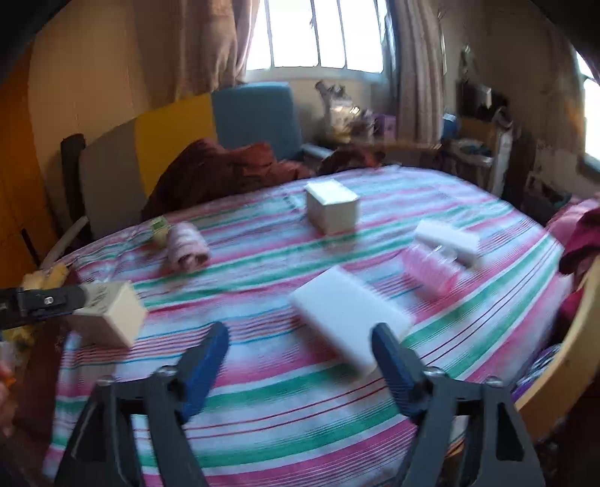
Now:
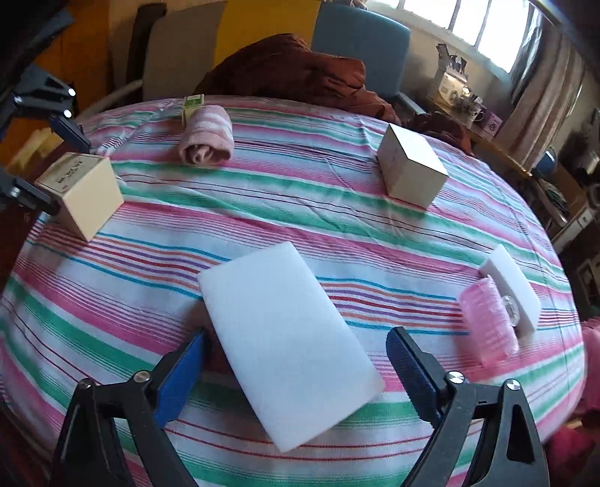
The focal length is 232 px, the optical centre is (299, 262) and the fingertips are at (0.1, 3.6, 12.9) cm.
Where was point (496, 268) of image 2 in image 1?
[426, 235]
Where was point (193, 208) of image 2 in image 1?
[205, 298]
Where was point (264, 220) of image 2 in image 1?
[257, 285]
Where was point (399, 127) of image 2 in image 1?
[314, 180]
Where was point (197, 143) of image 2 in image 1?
[184, 254]
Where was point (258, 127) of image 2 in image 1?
[217, 228]
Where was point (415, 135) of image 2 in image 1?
[327, 180]
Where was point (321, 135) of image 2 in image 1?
[262, 216]
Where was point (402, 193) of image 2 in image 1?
[334, 228]
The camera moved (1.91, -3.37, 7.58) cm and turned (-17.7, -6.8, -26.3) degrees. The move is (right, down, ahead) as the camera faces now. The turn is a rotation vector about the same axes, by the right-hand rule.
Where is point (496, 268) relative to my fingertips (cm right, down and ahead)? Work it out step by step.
In image 1: (426, 235)
Lens distortion: too large to triangulate
Depth by eye ≈ 16.2 cm
Right of the camera ≈ 19.1 cm
Down from the camera ≈ 0.5 cm
From the fingertips = (right, down, depth) - fingertips = (19.1, 0.5, 16.2) - (0.1, 3.6, 12.9) = (19.0, -3.1, 3.3) cm
If I closed now, would that point be between the fingertips? no
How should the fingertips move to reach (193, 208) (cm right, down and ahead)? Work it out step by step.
In image 1: (205, 298)
Lens distortion: small
Without the rotation = (205, 298) rotated by (17.7, 6.8, 26.3) degrees = (243, 189)
Parallax in x = 243 - 193 = 50 px
Pixels from centre = 243 - 299 = -56 px
Depth = (focal length * move right - pixels from centre * move ahead) / parallax = (232 * 1.91 - (-56) * 7.58) / 50 = (443.12 - (-424.48)) / 50 = 867.6 / 50 = 17.4 cm
Right of the camera ≈ -8.8 cm
Down from the camera ≈ -4.5 cm
From the fingertips = (right, down, depth) - fingertips = (-8.8, -4.5, 17.4) - (0.1, 3.6, 12.9) = (-8.9, -8.1, 4.5) cm
If I closed now, would that point be between the fingertips? no
